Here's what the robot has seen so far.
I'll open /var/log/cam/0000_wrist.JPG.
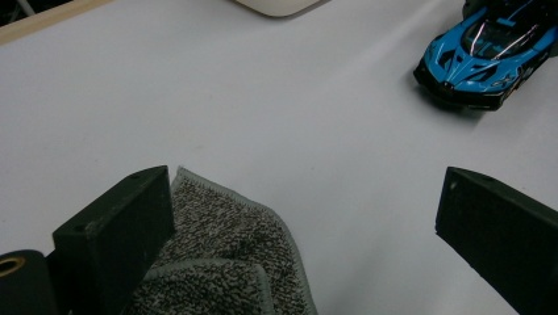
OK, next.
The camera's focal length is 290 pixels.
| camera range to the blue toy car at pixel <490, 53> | 214 mm |
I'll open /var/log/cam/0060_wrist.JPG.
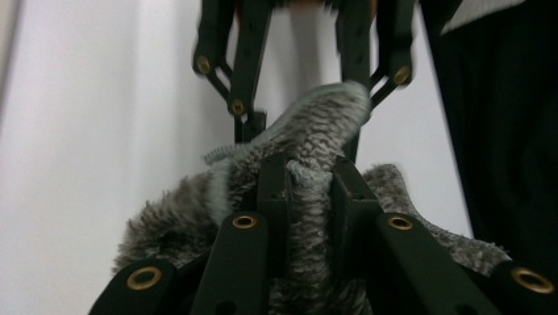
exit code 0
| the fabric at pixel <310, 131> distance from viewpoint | 98 mm |
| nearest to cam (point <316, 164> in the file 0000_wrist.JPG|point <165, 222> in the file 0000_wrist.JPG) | point <165, 222> in the file 0000_wrist.JPG |
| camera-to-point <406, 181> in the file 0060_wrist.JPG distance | 190 mm |
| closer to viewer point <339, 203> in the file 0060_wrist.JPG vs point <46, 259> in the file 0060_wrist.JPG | point <339, 203> in the file 0060_wrist.JPG |
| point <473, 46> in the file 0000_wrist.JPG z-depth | 220 mm |
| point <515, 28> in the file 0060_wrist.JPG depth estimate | 299 mm |
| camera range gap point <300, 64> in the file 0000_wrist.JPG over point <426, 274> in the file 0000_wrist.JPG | 114 mm |
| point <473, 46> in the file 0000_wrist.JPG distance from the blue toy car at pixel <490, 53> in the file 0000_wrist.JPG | 13 mm |
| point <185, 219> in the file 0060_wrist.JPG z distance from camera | 100 mm |
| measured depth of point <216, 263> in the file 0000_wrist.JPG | 140 mm |
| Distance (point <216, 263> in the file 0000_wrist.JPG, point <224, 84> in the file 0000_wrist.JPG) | 161 mm |
